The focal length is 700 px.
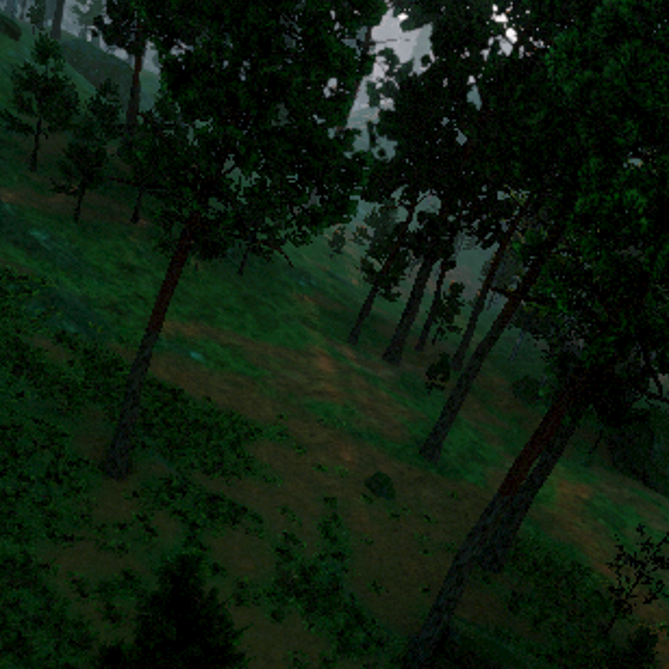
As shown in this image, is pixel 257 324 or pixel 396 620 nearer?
pixel 396 620

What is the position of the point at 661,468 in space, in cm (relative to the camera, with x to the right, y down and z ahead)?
(2592, 1071, 5253)

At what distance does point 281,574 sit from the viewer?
25815mm

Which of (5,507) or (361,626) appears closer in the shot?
(5,507)

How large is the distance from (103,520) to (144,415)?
7.34 m

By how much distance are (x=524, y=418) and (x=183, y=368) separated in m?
30.6

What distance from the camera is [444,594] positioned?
23.7 metres

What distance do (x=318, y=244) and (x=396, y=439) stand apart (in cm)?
4103

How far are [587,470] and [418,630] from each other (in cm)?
2934

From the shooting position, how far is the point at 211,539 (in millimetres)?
26199

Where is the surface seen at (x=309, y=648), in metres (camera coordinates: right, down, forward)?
(-0.86, 11.05, 23.30)

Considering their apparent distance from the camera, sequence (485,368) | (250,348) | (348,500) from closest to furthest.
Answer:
(348,500) < (250,348) < (485,368)

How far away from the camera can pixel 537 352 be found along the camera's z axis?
237ft

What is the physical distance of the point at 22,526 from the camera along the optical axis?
23.2 metres

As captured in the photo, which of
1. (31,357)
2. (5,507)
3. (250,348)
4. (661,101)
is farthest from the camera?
(250,348)

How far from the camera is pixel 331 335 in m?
54.8

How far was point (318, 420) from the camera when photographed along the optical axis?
131 feet

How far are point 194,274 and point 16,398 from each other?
74.1ft

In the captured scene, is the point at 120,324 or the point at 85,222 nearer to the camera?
the point at 120,324

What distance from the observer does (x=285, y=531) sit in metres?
28.7

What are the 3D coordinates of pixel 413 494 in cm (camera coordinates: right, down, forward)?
(434, 880, 3672)

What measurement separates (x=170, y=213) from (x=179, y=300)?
2030 cm

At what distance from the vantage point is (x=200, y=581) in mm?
11106
